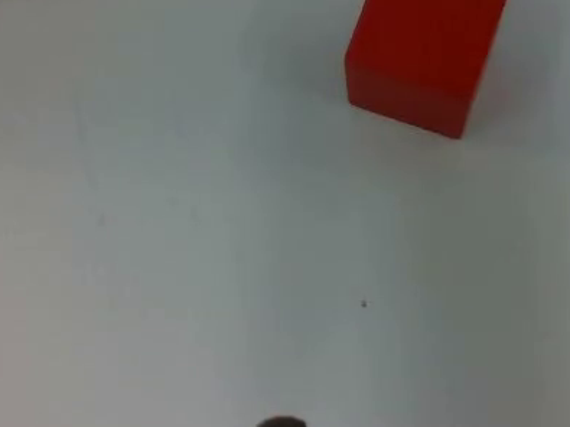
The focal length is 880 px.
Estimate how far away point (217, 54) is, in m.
0.377
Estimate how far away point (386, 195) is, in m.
0.360
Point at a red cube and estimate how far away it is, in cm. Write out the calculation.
Location: (424, 41)
Edge pixels: (359, 20), (487, 62)
Size in the image = √((487 - 359)² + (62 - 20)²) = 135 px
True size ≈ 5.0 cm
Distance from the camera = focal length · true size / size in the image = 880 · 5.0 / 135 = 32.6 cm
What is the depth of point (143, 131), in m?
0.371
